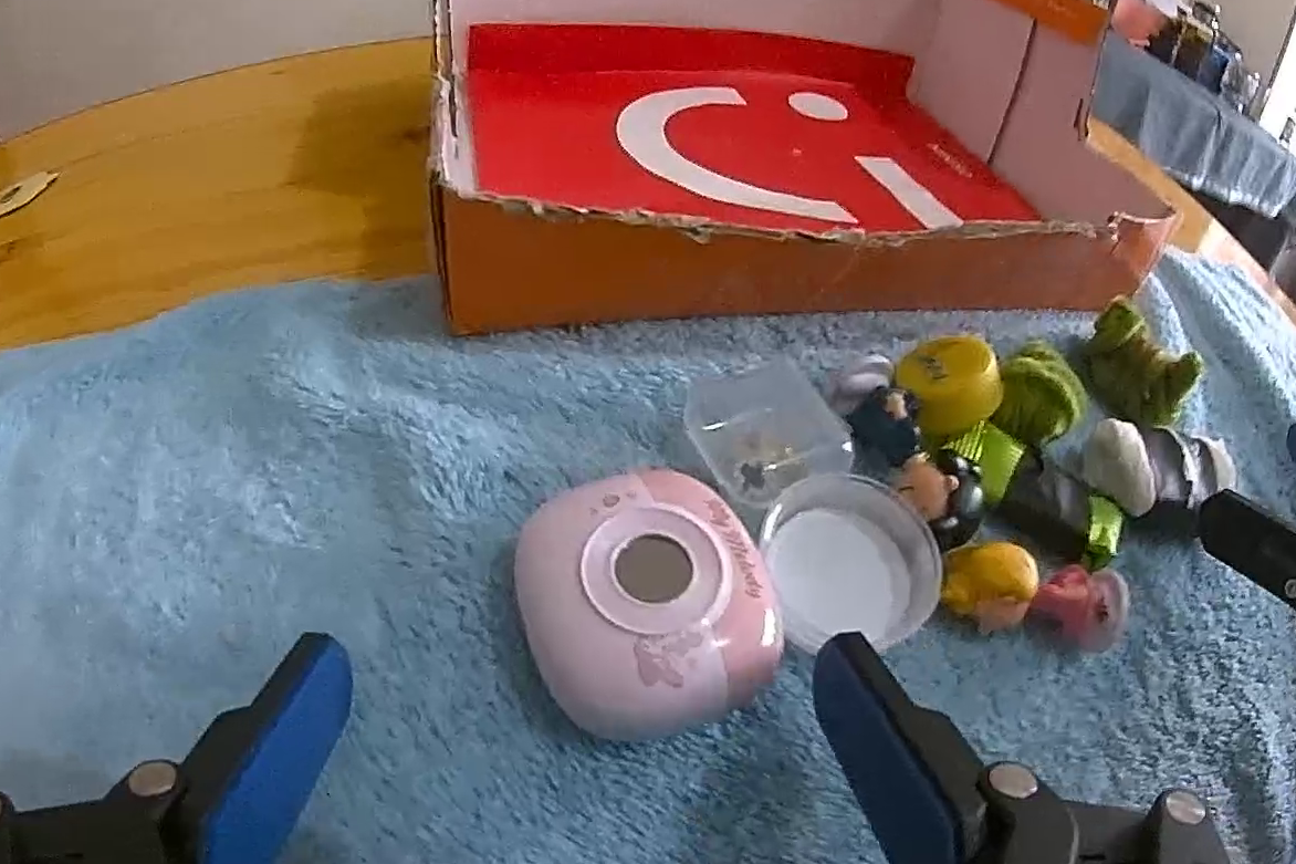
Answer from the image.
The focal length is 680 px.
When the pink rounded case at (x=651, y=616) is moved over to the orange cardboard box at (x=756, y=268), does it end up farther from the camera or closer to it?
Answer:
farther
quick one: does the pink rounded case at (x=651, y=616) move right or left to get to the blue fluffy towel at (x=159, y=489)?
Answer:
left
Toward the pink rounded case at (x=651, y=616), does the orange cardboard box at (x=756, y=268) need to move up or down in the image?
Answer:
down
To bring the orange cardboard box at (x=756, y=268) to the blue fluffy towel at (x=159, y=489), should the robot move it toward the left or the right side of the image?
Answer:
left
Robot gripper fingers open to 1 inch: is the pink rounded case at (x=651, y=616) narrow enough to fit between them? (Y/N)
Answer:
N
